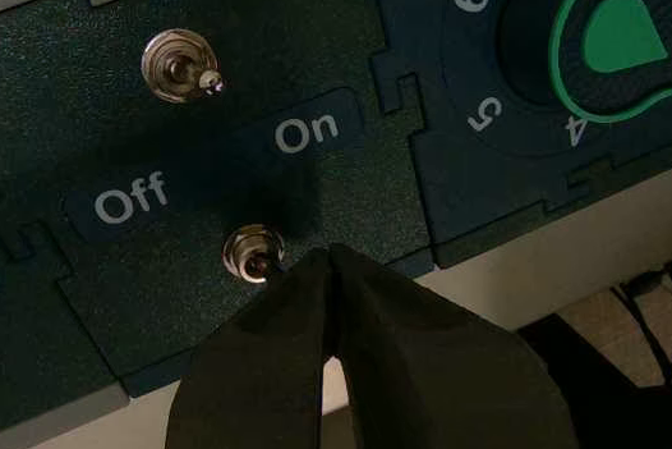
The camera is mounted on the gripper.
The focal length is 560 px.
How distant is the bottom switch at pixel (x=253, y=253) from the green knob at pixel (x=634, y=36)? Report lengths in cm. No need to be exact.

about 11 cm

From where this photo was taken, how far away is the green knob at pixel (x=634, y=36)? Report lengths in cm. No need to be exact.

about 13 cm

